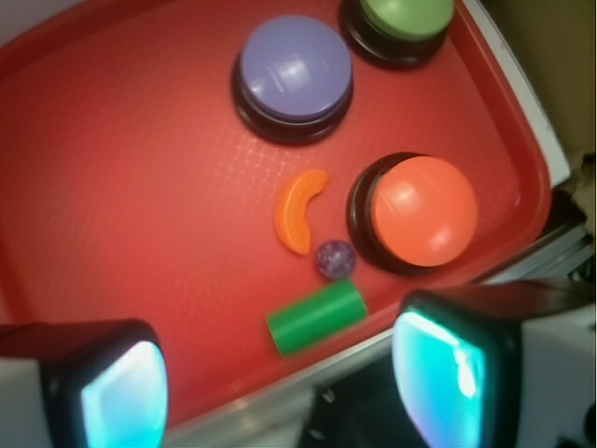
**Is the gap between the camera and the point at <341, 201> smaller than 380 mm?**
Yes.

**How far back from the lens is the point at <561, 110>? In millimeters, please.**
254 mm.

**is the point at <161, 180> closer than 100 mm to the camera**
No.

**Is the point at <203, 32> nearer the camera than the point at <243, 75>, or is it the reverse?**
The point at <243, 75>.

